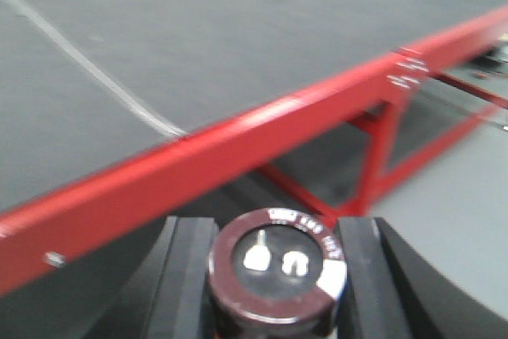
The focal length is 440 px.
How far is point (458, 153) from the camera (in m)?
1.947
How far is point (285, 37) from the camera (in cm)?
105.4
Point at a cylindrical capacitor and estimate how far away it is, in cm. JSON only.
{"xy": [278, 268], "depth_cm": 9.6}
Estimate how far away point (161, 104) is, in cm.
76.8
